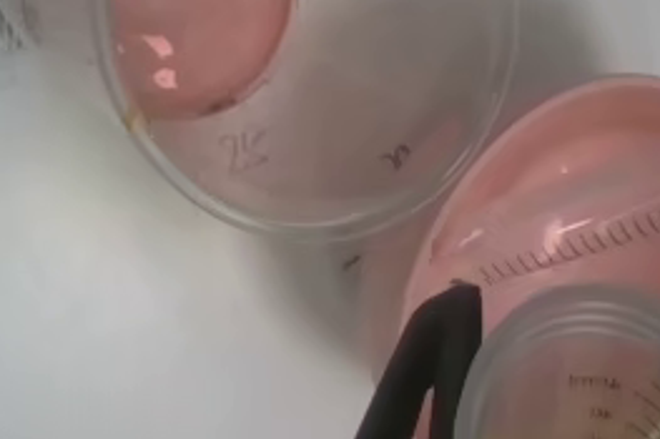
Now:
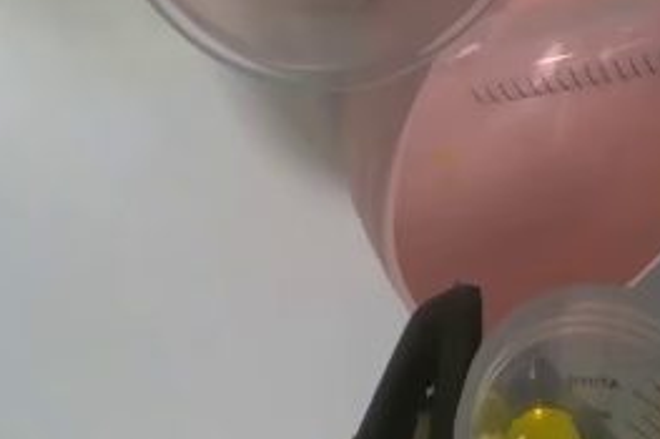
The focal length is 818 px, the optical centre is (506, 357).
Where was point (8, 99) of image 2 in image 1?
[57, 295]
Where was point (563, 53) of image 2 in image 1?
[562, 227]
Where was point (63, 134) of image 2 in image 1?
[105, 325]
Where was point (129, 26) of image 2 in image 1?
[166, 228]
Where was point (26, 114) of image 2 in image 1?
[72, 308]
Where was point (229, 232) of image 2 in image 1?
[258, 414]
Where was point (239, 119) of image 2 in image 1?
[266, 307]
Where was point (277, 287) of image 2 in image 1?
out of view
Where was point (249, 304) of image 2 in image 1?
out of view
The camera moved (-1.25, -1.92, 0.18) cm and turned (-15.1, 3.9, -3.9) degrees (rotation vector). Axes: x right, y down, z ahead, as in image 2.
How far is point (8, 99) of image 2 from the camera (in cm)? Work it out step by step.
In image 1: (57, 295)
Lens distortion: small
Without the rotation = (57, 295) rotated by (15.1, -3.9, 3.9) degrees = (-37, 24)
Parallax in y = 24 - 99 = -75 px
Pixels from centre = 24 - 357 = -333 px
Depth = (focal length × move down - pixels from centre × move ahead) / parallax = (818 × (-1.92) - (-333) × 0.18) / (-75) = (-1570.56 - (-59.94)) / (-75) = -1510.62 / (-75) = 20.1 cm
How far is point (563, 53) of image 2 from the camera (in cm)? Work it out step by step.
In image 1: (562, 227)
Lens distortion: small
Without the rotation = (562, 227) rotated by (15.1, -3.9, 3.9) degrees = (525, -6)
Parallax in y = -6 - 53 = -59 px
Pixels from centre = -6 - 357 = -363 px
Depth = (focal length × move down - pixels from centre × move ahead) / parallax = (818 × (-1.92) - (-363) × 0.18) / (-59) = (-1570.56 - (-65.34)) / (-59) = -1505.22 / (-59) = 25.5 cm
